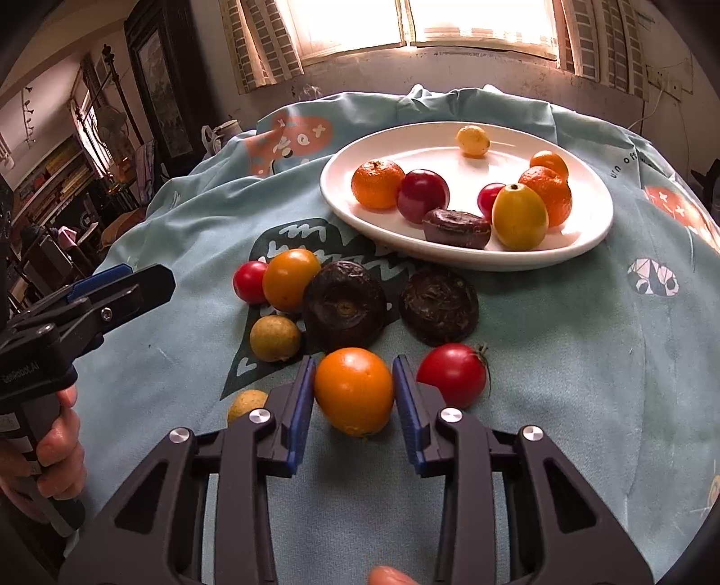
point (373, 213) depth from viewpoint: 209mm
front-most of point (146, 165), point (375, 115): Point (375, 115)
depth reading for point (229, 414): 114mm
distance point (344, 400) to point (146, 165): 2030mm
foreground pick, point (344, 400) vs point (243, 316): Point (344, 400)
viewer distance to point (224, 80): 1031mm
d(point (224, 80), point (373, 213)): 1543mm
